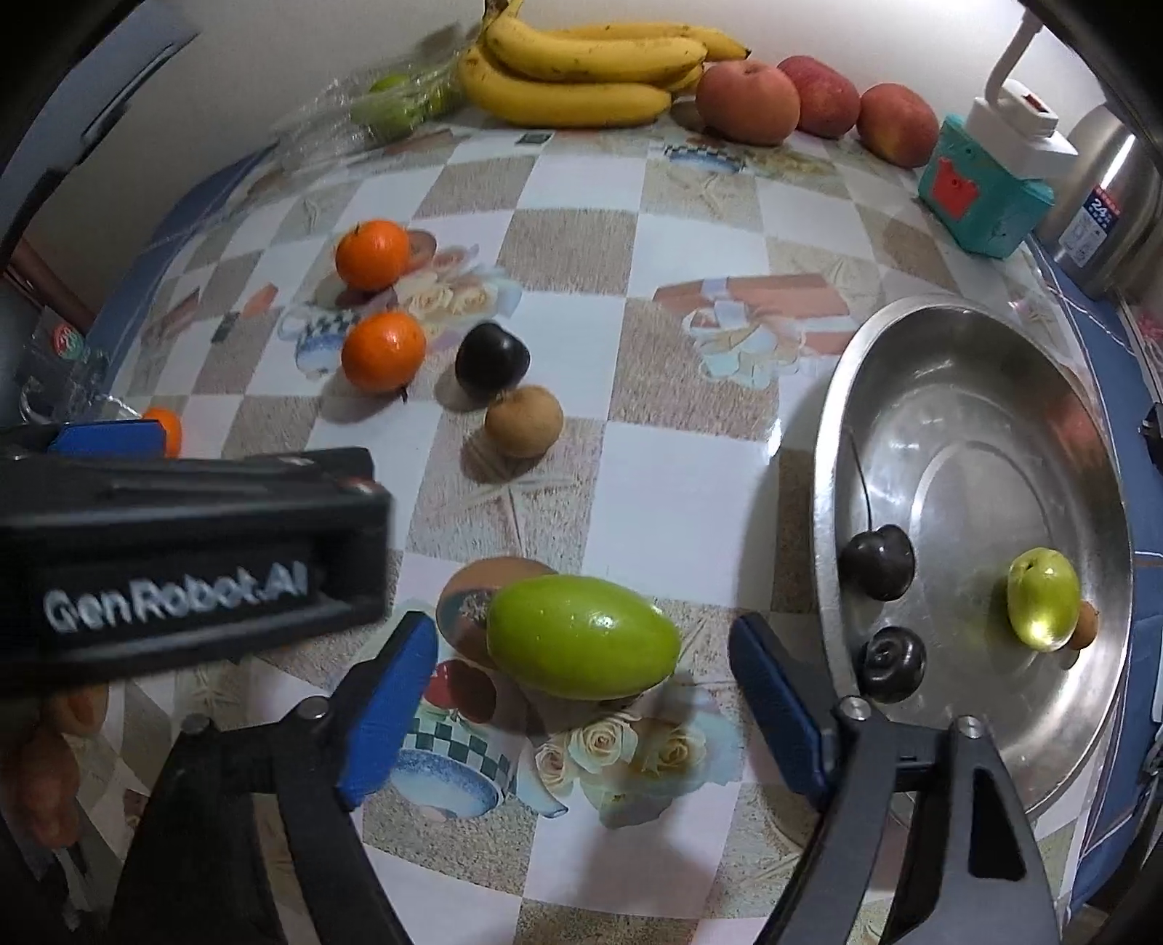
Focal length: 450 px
Question: In image terms, which way, right or left, should the gripper shift to go from the oval green fruit seen at x=567, y=634 over to the dark fruit seen at x=878, y=563?
Answer: right

Question: If this picture were projected onto a translucent screen, which side would the steel bowl seen at x=938, y=448 be on for someone watching from behind it: left or right?
Answer: left

Question: In normalised coordinates running from -1 at the left edge to +1 at the right edge, is the dark fruit seen at x=878, y=563's horizontal coordinate negative or positive?
Answer: positive

